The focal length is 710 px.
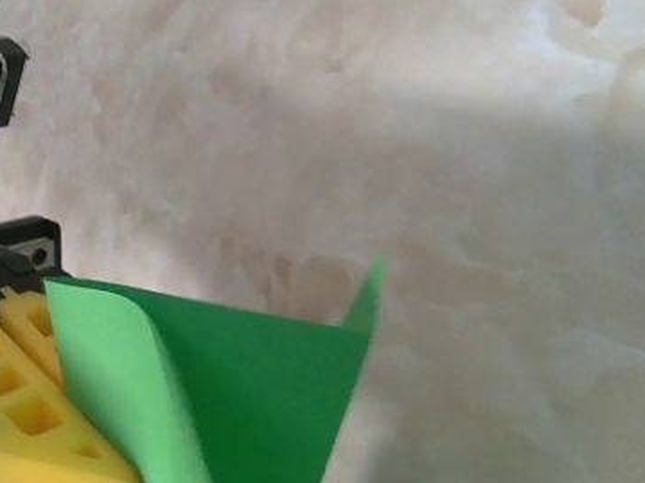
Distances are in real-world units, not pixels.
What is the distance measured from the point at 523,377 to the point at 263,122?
0.14 metres

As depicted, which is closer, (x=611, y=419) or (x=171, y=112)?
(x=611, y=419)

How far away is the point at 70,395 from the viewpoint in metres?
0.15

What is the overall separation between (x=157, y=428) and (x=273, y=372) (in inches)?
1.00

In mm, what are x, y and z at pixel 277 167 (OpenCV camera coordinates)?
(-17, -26, 259)

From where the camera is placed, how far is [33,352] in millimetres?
162

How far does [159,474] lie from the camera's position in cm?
13.6

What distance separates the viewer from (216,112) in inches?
11.75

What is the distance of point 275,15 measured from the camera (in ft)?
0.92

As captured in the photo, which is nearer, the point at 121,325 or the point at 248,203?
the point at 121,325

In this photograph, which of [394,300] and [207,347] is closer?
[207,347]

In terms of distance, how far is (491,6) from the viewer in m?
0.20

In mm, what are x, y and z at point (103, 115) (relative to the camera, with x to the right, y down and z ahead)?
(-120, -69, 384)

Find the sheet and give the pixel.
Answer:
(270, 421)

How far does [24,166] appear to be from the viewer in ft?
1.54

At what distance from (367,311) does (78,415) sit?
0.09 meters

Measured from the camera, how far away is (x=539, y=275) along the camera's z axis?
17.5cm

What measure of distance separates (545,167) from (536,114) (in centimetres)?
1.5
